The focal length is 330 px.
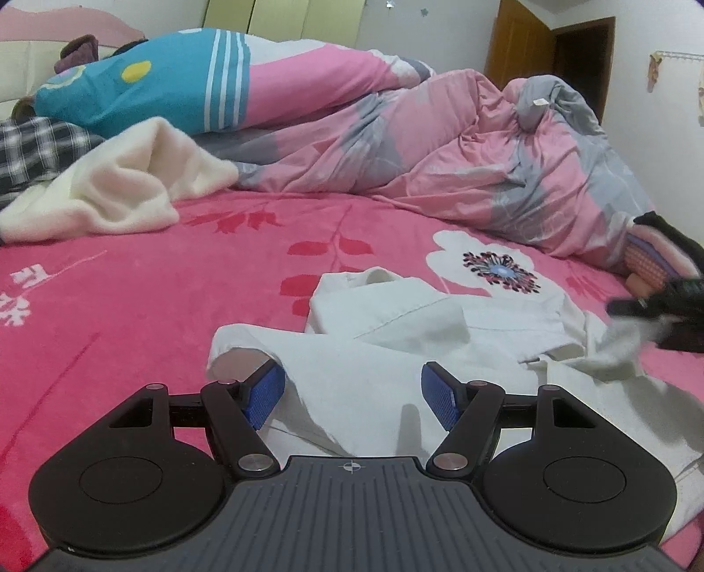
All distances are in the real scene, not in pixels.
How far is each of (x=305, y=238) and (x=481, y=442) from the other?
1.192 feet

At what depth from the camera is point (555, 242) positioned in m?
0.56

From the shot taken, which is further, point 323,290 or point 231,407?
point 323,290

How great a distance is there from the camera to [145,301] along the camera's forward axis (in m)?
0.23

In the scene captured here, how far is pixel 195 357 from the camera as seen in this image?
190 mm

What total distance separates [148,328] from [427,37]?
2664 mm

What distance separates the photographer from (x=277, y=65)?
1.595ft

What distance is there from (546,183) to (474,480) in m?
0.65

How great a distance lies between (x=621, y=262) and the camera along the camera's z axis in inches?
22.46

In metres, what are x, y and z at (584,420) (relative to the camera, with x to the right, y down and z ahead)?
(0.064, 0.036, 0.070)

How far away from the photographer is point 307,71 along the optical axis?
509 millimetres

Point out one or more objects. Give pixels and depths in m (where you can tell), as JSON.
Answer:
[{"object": "sleeve cuff", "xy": [238, 348]}, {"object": "pink flowered bedspread", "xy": [132, 308], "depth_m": 0.213}, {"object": "cream blanket", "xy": [119, 198], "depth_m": 0.315}, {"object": "white garment", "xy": [396, 352]}]

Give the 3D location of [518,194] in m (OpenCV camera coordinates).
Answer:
(0.305, -0.179, 0.541)

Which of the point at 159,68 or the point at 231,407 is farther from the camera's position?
the point at 159,68

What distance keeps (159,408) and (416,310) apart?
0.602 feet

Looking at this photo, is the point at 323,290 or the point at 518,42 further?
the point at 518,42

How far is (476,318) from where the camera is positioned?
0.26 meters

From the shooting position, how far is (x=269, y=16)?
4.826ft
